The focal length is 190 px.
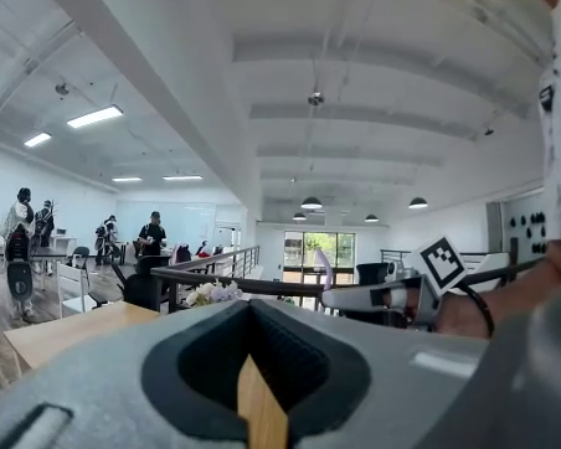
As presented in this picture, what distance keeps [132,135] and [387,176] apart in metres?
8.022

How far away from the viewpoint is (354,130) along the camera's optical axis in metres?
4.037

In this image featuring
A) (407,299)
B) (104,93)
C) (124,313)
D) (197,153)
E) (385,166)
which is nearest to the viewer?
(407,299)

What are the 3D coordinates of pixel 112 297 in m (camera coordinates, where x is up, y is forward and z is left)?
(-1.407, 2.487, 2.984)

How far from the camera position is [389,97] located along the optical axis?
115.85 inches

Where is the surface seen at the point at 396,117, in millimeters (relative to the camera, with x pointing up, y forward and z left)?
(2267, 3500, -2613)

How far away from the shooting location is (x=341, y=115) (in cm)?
345.1

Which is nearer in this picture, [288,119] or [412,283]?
[412,283]

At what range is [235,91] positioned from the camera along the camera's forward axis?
2.374 m

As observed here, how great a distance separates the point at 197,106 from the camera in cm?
131.3

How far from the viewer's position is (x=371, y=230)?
7.114 m

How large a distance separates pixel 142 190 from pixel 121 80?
13.956ft

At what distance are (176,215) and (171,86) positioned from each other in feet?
17.494

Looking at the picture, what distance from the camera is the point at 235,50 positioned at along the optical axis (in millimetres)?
1844

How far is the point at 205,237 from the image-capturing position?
18.188 ft

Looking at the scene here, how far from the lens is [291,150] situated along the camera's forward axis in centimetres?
496.8

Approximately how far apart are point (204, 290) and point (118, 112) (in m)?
2.723

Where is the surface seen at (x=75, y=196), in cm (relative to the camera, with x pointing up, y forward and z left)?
(75.5, 358.9, 611.6)

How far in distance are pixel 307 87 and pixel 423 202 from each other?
4307mm

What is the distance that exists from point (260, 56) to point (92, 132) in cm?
463.2

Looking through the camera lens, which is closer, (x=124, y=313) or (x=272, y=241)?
(x=124, y=313)

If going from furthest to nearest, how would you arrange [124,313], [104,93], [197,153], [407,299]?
[104,93] → [197,153] → [124,313] → [407,299]
